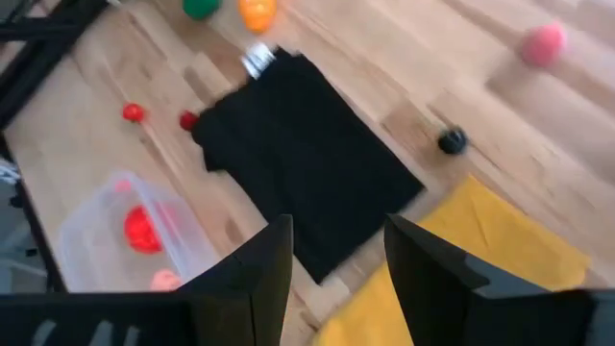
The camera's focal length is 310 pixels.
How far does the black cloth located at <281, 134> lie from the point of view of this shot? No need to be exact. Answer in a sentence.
It's about 33 cm away.
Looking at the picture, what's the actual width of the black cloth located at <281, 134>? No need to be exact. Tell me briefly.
Something like 14 cm.
